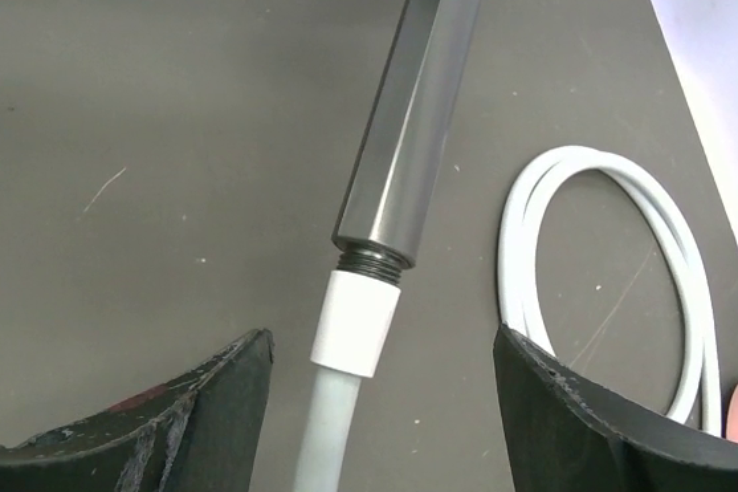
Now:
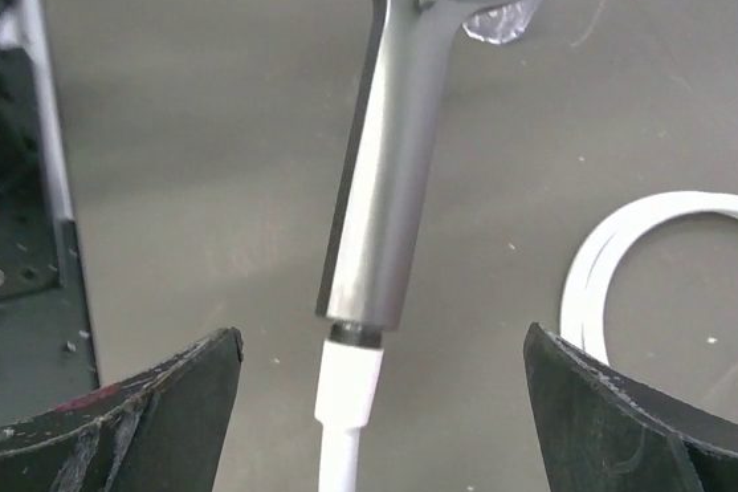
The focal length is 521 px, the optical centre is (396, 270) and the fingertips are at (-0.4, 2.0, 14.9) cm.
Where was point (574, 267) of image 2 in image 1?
[511, 203]
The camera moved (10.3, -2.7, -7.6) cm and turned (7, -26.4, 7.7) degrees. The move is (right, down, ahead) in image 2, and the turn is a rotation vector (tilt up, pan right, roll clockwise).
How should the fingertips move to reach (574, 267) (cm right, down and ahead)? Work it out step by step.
Same point in image 1: (511, 203)
Lens distortion: small
Corrected for the turn = (511, 203) rotated by (-7, 26.4, -7.7) degrees = (802, 222)
Disparity in x = 802 - 574 = 228 px
Pixels from centre = 802 - 396 = 406 px
Depth = (focal length · move right - pixels from centre · move ahead) / disparity = (521 · 10.3 - 406 · (-7.6)) / 228 = (5366.3 - (-3085.6)) / 228 = 8451.9 / 228 = 37.1 cm
Right of the camera ≈ 12.8 cm
Down from the camera ≈ -0.3 cm
From the fingertips = (right, down, depth) - fingertips = (12.8, -0.3, 37.1) - (-0.4, 2.0, 14.9) = (13.2, -2.3, 22.2) cm
Is that point where the fingertips would close? no
